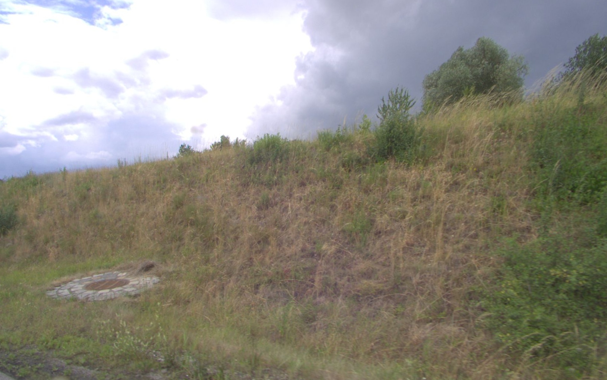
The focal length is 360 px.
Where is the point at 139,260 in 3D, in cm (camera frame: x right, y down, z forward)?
(-375, 153, 806)

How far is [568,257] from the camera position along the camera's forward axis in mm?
5084

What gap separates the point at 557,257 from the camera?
496cm

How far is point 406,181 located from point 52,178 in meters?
20.2

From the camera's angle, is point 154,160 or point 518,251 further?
point 154,160

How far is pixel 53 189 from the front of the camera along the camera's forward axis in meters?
17.0

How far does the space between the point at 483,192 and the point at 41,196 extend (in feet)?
60.7

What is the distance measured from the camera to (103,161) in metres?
16.6

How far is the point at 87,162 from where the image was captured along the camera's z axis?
61.5 ft

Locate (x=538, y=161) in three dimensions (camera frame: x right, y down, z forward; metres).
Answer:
(4.49, -0.52, 7.22)

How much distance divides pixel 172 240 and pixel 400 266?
563cm

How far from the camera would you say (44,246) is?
11.3 meters

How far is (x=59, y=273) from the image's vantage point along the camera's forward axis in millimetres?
7593

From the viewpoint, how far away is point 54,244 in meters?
11.3

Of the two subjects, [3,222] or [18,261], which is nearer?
[18,261]

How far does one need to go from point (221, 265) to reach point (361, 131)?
683 cm

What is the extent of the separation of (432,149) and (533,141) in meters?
1.99

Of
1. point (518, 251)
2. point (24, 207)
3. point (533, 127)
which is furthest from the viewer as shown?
point (24, 207)

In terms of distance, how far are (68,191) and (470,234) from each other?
54.6ft

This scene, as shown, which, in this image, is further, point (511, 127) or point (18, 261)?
point (18, 261)

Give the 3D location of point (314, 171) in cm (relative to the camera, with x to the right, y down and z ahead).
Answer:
(26, -46, 953)

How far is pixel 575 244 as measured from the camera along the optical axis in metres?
4.88

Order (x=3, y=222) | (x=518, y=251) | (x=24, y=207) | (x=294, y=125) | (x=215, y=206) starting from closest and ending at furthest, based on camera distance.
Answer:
1. (x=518, y=251)
2. (x=215, y=206)
3. (x=294, y=125)
4. (x=3, y=222)
5. (x=24, y=207)
